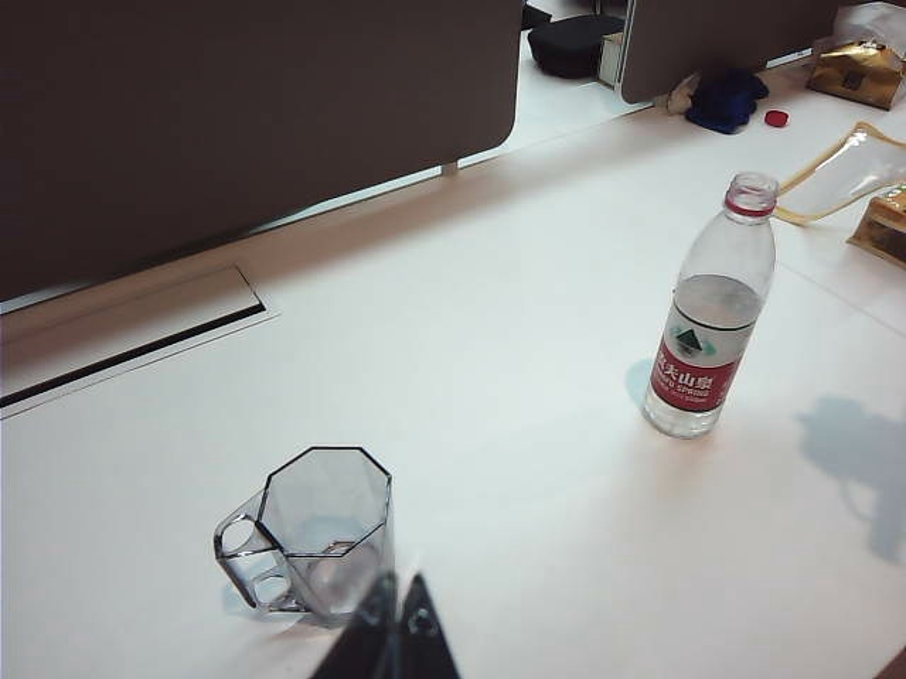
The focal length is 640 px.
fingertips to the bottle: 41.5 centimetres
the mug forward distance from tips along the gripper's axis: 27.0 centimetres
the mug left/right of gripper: left
